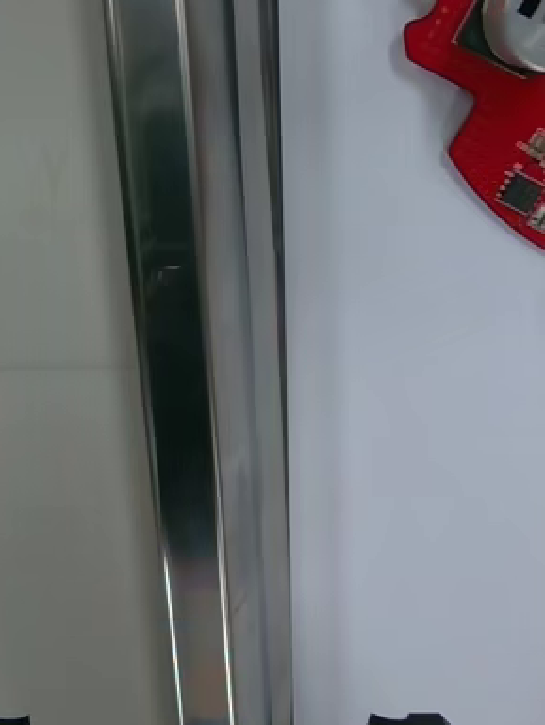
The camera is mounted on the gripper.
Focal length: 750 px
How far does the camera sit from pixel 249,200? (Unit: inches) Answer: The depth is 4.8 in.
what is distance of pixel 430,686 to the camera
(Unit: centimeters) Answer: Pixel 430,686 sits about 16.4 cm away.
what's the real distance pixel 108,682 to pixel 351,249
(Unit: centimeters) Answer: Straight line: 11.2 cm.
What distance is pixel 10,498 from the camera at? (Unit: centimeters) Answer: About 15.4 cm.
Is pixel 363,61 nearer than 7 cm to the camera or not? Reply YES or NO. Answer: NO
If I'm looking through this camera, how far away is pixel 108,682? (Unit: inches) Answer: Its depth is about 6.6 in.
